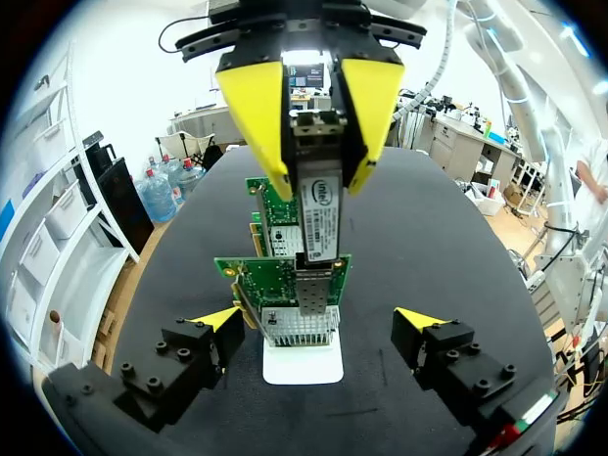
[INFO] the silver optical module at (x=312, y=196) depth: 7.1 centimetres.
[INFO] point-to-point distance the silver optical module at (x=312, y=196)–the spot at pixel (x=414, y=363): 8.3 centimetres.
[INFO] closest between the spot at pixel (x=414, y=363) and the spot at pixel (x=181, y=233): The spot at pixel (x=414, y=363).
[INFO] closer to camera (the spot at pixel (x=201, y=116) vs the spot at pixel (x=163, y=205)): The spot at pixel (x=163, y=205).
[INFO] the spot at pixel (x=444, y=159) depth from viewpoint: 156.2 centimetres.
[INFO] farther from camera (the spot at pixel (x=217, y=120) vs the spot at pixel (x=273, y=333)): The spot at pixel (x=217, y=120).
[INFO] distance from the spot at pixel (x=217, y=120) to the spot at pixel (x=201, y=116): 29.0 centimetres.
